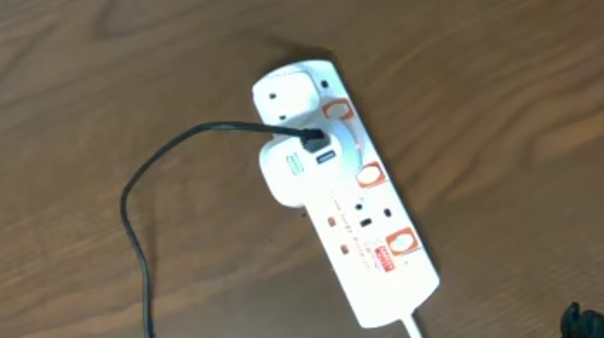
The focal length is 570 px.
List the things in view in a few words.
White power strip, plugged-in adapter, black cable, white cord, brown wood-grain surface, dark object at the edge
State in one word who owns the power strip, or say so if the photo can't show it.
Unknown
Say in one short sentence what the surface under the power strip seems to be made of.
It seems to be made of brown wood or a wood-look material.
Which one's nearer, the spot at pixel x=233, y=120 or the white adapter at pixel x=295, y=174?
The white adapter at pixel x=295, y=174
